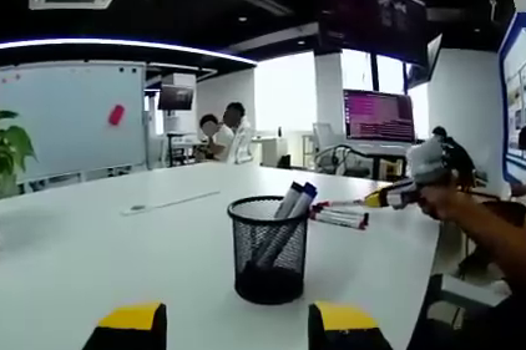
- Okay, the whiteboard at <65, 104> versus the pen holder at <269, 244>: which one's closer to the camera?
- the pen holder
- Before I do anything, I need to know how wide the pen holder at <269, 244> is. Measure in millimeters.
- 74 millimeters
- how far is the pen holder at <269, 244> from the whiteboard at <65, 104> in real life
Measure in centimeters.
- 135.1 centimeters
